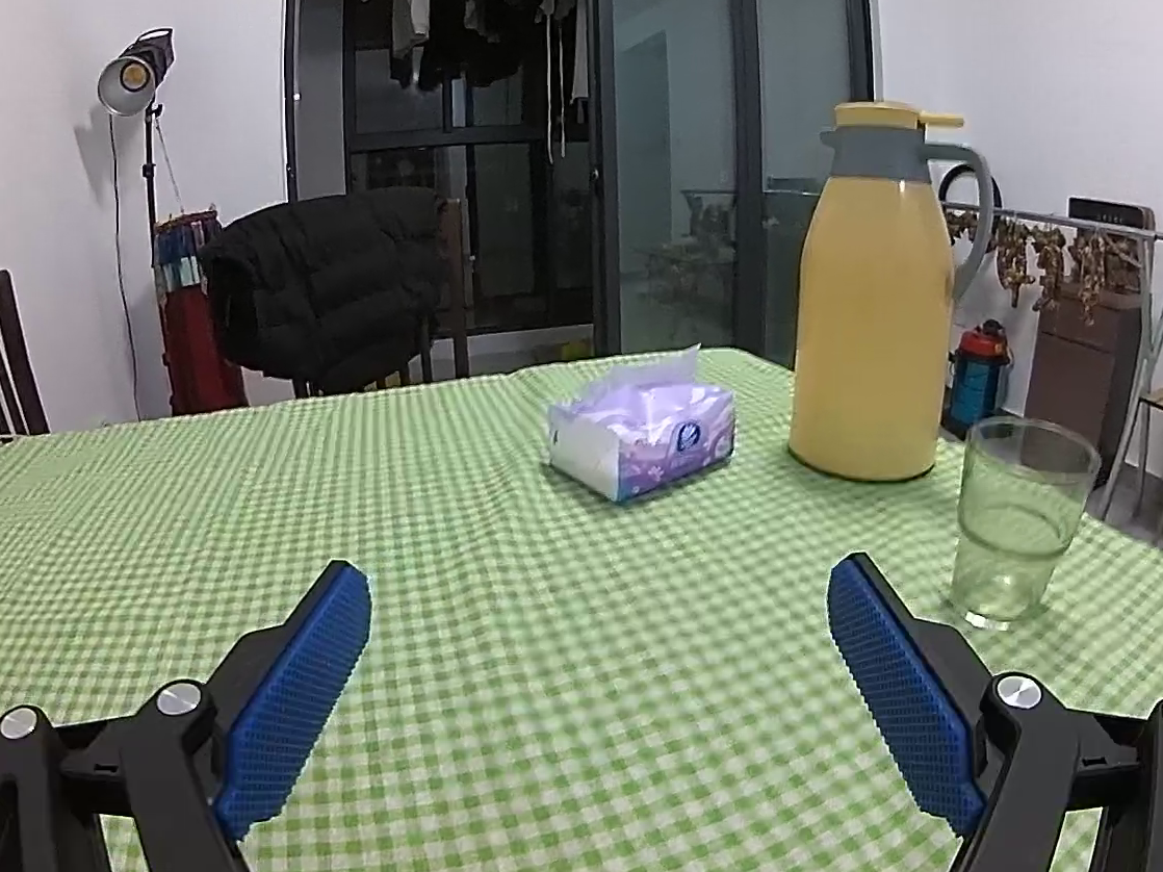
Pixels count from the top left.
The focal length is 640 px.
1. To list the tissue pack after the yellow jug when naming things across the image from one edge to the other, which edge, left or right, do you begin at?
right
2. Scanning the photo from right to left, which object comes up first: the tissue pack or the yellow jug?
the yellow jug
